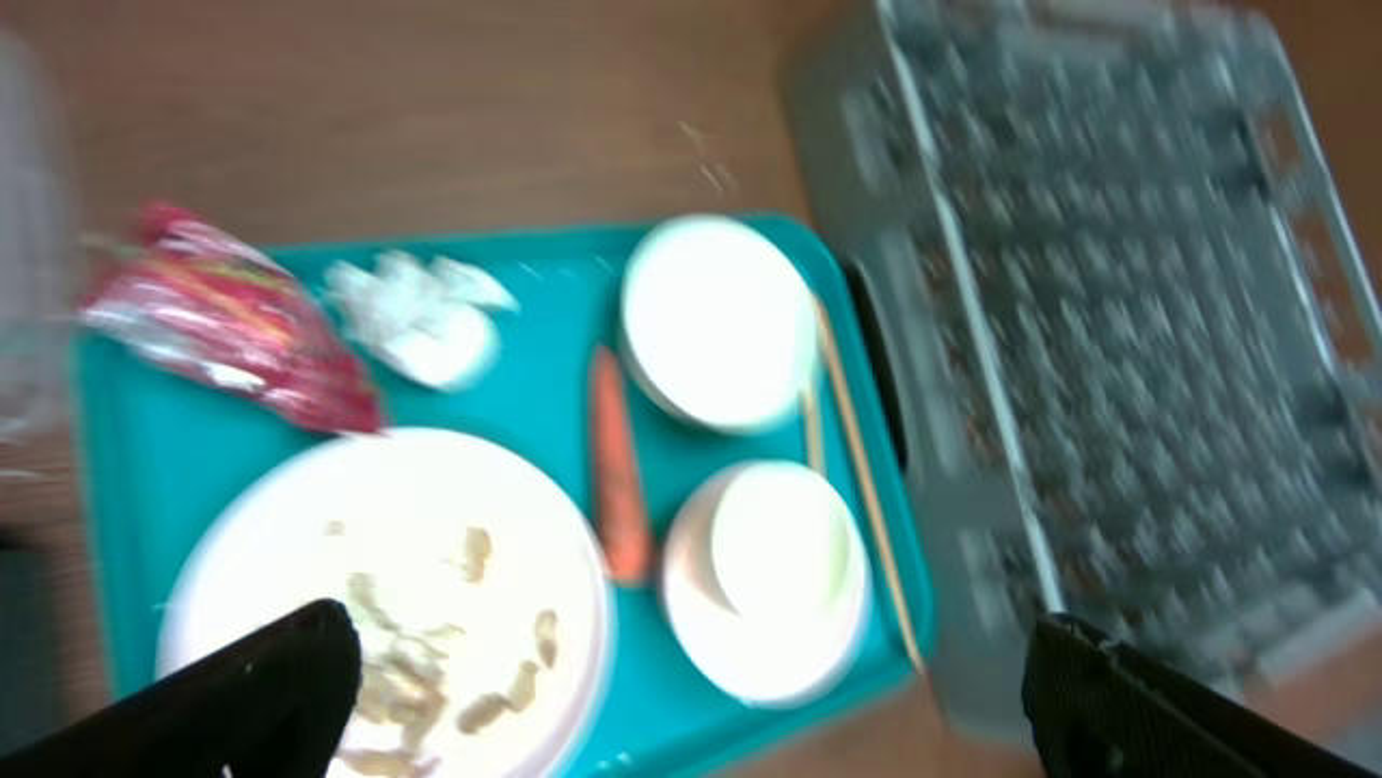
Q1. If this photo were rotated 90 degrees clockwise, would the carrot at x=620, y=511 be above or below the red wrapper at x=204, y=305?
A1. below

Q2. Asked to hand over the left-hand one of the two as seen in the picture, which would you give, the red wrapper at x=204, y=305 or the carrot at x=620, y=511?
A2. the red wrapper

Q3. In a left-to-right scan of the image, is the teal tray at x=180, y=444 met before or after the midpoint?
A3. before

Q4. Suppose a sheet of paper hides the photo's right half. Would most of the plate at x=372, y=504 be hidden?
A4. no

